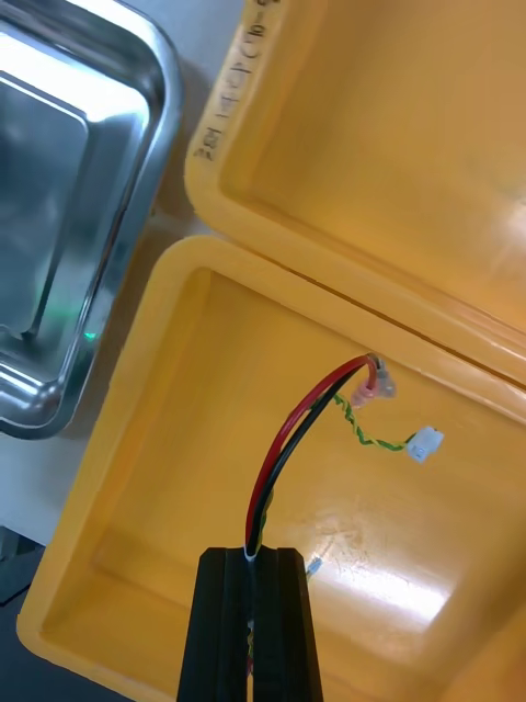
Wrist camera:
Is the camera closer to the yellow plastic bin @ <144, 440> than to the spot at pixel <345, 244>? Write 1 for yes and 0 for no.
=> 0
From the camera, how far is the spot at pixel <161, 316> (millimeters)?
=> The depth is 212 mm.
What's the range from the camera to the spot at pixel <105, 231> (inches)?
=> It's about 10.6 in away.
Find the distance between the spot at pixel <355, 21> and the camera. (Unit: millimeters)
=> It's about 221 mm away.
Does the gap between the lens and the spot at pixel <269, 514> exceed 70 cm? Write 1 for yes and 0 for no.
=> 0
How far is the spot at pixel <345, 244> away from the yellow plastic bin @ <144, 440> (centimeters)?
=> I get 19.1 cm.
